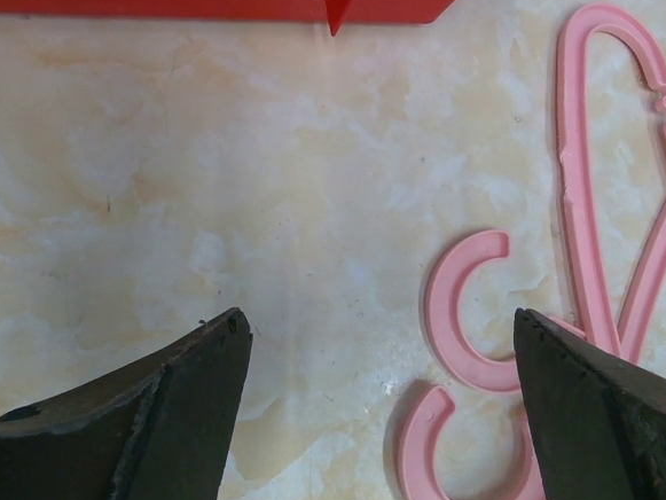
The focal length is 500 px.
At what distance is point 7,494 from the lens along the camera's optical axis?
0.187ft

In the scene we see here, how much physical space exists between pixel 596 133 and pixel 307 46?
0.556 ft

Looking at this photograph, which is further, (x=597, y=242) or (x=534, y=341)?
(x=597, y=242)

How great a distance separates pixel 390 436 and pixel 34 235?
161 mm

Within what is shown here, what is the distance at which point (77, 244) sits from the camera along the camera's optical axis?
19.2 cm

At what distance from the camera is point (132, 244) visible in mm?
197

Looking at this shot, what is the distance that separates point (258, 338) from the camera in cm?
20.5

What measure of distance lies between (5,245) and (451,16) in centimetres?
22.4

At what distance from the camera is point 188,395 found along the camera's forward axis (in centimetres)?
10.3

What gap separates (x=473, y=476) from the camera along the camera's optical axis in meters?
0.222

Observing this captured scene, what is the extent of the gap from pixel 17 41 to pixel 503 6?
8.99 inches

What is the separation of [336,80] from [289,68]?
0.072 ft

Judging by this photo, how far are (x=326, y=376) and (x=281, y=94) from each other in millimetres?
124

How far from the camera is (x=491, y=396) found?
0.230 meters

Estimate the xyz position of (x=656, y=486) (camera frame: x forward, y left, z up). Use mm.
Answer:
(69, -49, -36)

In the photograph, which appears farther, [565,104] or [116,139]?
[565,104]

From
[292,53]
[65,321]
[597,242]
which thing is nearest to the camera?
[65,321]

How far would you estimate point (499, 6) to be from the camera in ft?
0.863

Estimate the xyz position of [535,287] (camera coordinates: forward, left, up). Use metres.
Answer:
(0.245, -0.104, -0.019)

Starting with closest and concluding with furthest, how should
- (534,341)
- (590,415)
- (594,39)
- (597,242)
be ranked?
(590,415), (534,341), (597,242), (594,39)

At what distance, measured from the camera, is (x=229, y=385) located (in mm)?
131

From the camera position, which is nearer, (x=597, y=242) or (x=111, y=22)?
(x=111, y=22)

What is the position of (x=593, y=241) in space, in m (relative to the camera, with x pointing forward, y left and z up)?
(0.258, -0.142, 0.005)
